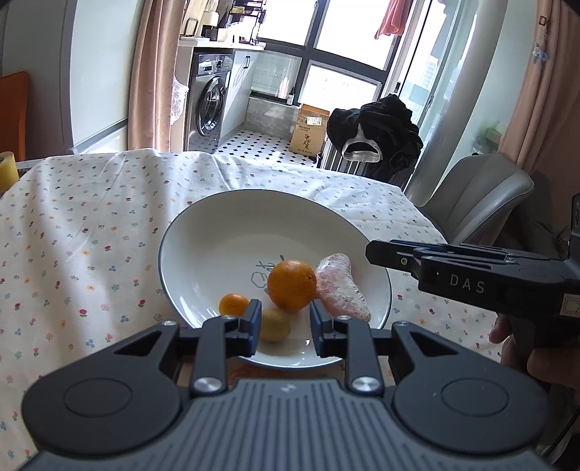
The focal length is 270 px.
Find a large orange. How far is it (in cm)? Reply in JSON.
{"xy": [293, 278], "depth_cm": 20.7}
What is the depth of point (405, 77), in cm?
168.3
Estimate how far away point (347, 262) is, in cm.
27.4
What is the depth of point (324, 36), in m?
2.01
